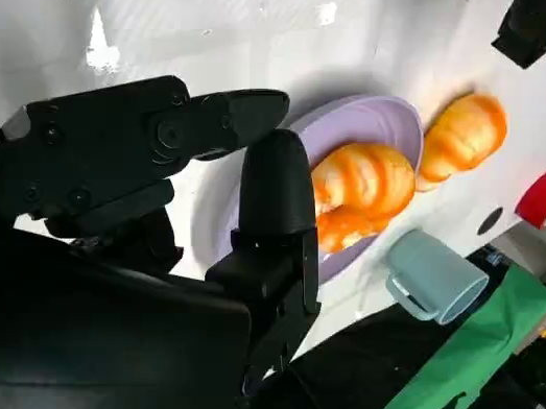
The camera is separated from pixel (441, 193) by 485 mm.
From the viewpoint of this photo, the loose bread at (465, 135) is 358 mm away.
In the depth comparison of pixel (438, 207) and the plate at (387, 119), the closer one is the plate at (387, 119).
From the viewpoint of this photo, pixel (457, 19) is 311 mm away.
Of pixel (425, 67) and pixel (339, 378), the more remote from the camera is pixel (339, 378).
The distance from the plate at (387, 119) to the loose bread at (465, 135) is 96 mm.
